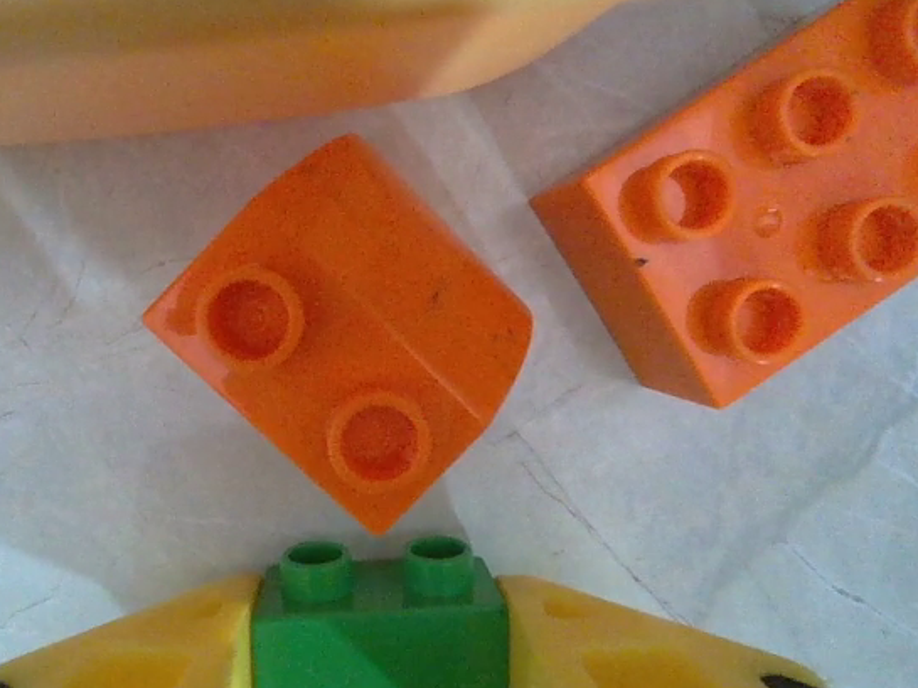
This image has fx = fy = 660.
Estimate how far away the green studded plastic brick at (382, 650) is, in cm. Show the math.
Actual size ≈ 3.0 cm
Edges: (253, 650), (507, 650)
Size in the image = 507 − 253 = 254 px
Distance = focal length × actual size ÷ size in the image = 660 × 3.0 ÷ 254 = 7.8 cm
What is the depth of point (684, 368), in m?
0.078
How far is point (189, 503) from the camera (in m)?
0.092
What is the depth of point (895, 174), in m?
0.074
